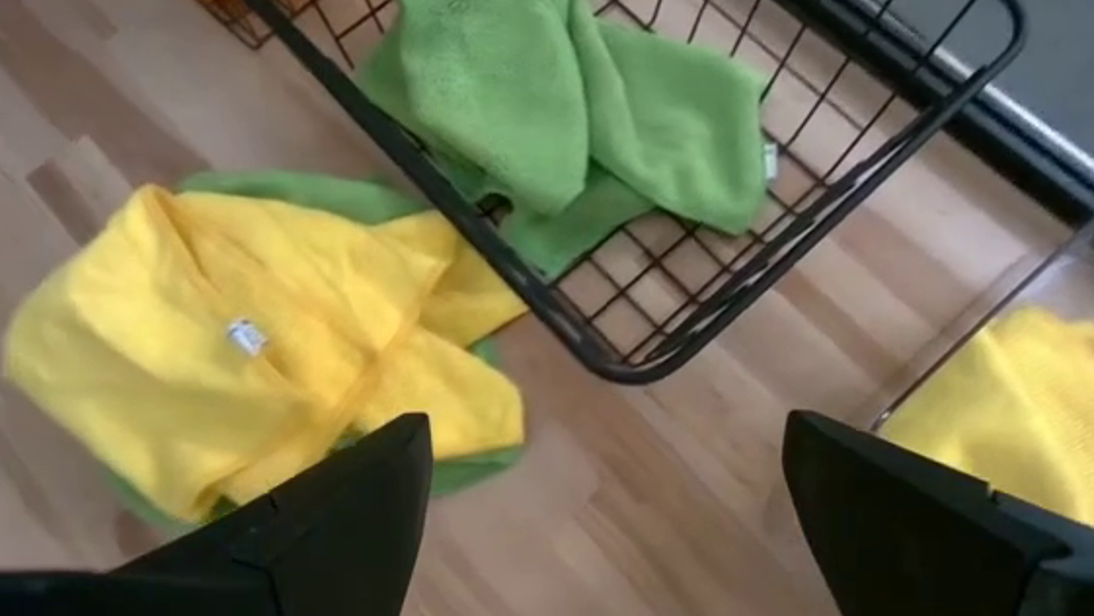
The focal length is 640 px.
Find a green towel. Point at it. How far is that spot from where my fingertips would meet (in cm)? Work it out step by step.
Where the fingertips would meet: pixel (614, 440), depth ≈ 10.9 cm
Green towel: pixel (586, 117), depth ≈ 32.4 cm
Forward = object depth − fingertip depth = 32.4 − 10.9 = 21.5 cm
Right of the fingertips ≈ 0.6 cm
Down from the fingertips ≈ -12.8 cm
Distance = √(forward² + right² + down²) = √(21.5² + 0.6² + (-12.8)²) = 25.0 cm
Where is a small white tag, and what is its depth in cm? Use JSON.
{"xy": [242, 332], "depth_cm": 27.8}
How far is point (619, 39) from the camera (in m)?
0.367
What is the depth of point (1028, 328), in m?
0.262
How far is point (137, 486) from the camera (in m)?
0.295
